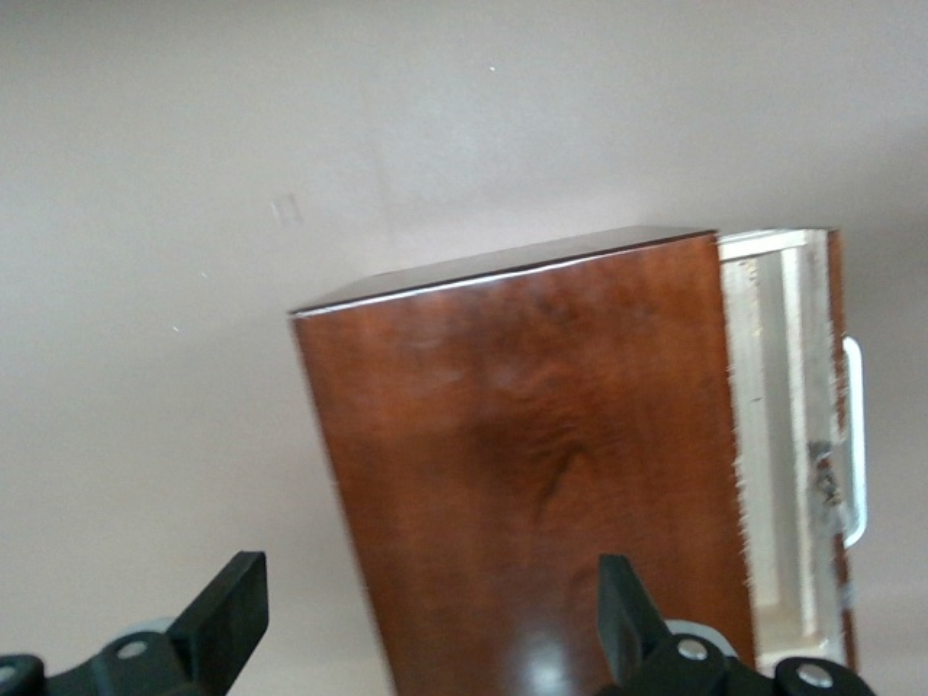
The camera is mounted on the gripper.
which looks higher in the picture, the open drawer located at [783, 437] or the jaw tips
The open drawer located at [783, 437].
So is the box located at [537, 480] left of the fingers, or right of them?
Right.
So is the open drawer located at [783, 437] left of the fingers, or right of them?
Right.
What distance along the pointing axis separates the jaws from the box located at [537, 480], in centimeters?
18.8 cm.
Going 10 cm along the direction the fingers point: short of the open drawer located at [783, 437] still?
Yes.
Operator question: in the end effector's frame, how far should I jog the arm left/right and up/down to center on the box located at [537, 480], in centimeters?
5.3 cm to the right, 3.4 cm down.
